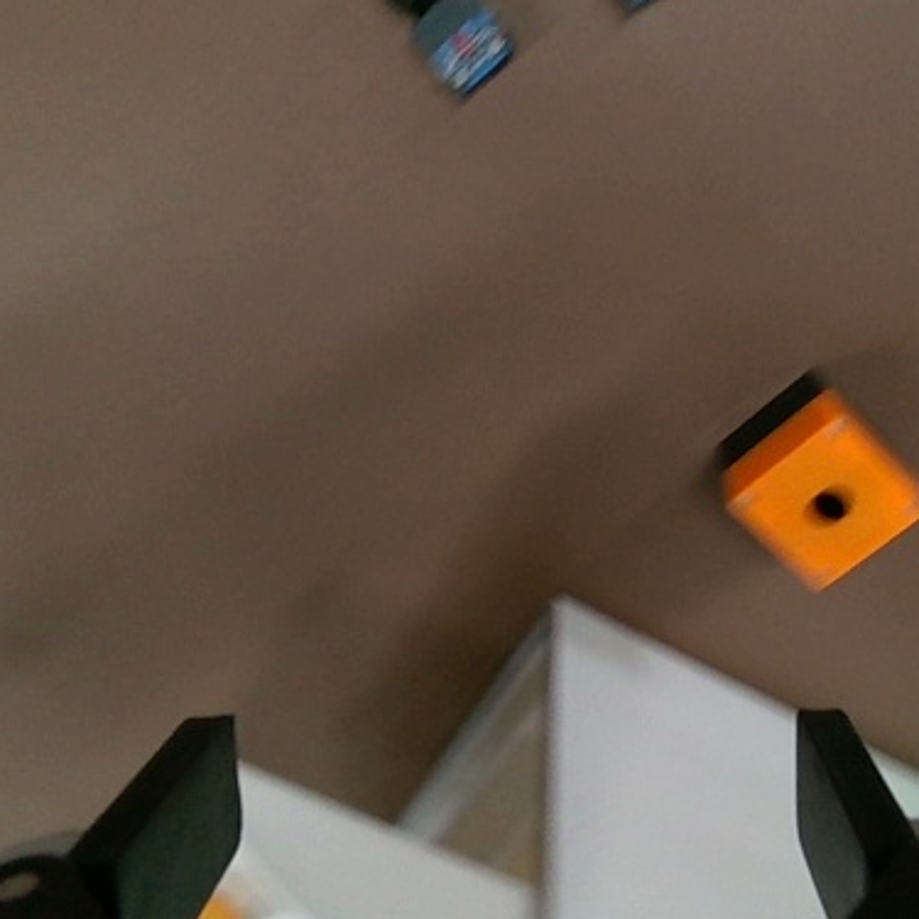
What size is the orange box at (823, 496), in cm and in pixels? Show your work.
True size ≈ 9.6 cm
Edges: (753, 420), (873, 550)
Size in the image = √((873 - 753)² + (550 - 420)²) = 177 px
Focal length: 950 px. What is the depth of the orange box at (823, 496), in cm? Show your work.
Depth = focal length · true size / size in the image = 950 · 9.6 / 177 = 51.5 cm
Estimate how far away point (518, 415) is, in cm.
55.2
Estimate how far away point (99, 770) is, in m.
0.675
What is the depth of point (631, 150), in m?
0.488
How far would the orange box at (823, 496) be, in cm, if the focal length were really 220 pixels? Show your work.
Depth = focal length · true size / size in the image = 220 · 9.6 / 177 = 11.9 cm
